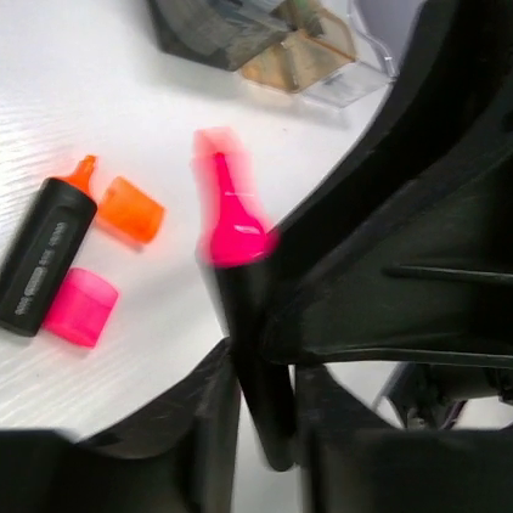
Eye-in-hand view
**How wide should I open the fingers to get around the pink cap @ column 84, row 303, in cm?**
About 2.5 cm.

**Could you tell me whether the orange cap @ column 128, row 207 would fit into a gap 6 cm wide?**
Yes.

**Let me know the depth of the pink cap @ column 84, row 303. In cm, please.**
About 22.1 cm.

